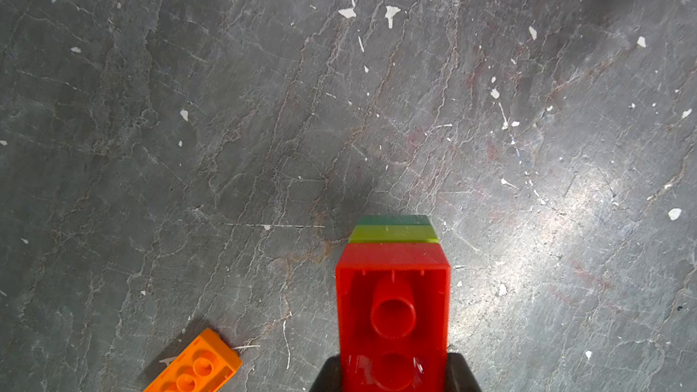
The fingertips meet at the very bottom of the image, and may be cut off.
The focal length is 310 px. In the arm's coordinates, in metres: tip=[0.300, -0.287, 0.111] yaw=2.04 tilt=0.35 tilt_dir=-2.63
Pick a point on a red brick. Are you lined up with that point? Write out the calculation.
Red brick: at (393, 302)
Going straight down, the gripper lands at: (394, 377)
Offset right in the image ≈ -0.001 m
Offset up in the image ≈ 0.027 m
Image right, in the arm's axes = (cos(yaw), sin(yaw)) = (cos(2.04), sin(2.04)) = (-0.452, 0.892)
Image up, in the arm's axes = (-sin(yaw), cos(yaw)) = (-0.892, -0.452)
Move = offset right · image right + offset up · image up = -0.001 · (-0.452, 0.892) + 0.027 · (-0.892, -0.452) = (-0.024, -0.013) m
Goal = tip + move = (0.300, -0.287) + (-0.024, -0.013) = (0.276, -0.300) m
Distance to move = √((-0.024)² + (-0.013)²) = 0.027 m
Lined up (within 0.02 m)? 0.027 ≥ 0.02, so no
